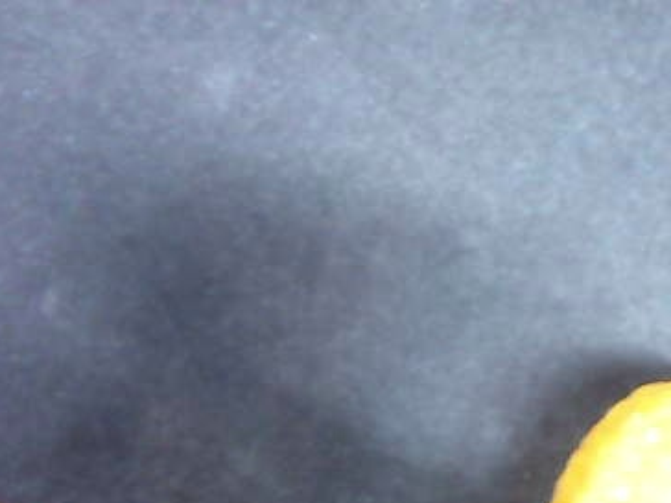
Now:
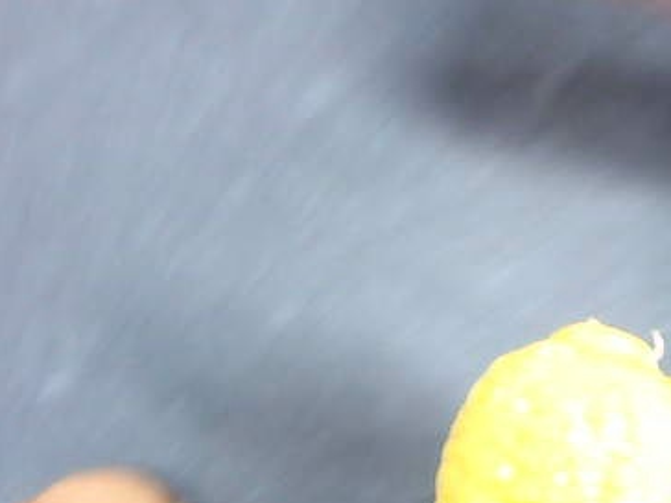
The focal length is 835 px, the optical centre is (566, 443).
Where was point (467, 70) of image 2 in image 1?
out of view
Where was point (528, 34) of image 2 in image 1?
out of view
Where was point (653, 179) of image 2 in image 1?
out of view
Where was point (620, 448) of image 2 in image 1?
moved
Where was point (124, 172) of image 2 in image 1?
out of view
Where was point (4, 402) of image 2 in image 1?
out of view
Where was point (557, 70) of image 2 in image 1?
out of view
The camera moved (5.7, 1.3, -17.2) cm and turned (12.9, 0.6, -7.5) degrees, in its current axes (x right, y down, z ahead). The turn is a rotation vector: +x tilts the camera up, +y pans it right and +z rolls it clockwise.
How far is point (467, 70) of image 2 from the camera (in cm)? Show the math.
Match in image 1: out of view, so can't triangulate
Estimated depth ≈ 38.5 cm
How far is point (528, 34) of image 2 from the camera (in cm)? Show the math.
Match in image 1: out of view, so can't triangulate
Estimated depth ≈ 38.7 cm
